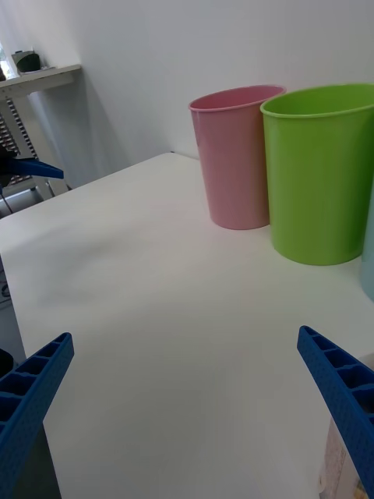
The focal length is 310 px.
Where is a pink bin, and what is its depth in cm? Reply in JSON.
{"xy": [236, 155], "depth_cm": 50.0}
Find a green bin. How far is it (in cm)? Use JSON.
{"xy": [321, 172], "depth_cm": 37.7}
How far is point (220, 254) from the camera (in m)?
0.54
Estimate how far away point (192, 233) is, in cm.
61.0
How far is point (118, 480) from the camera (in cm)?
27.9
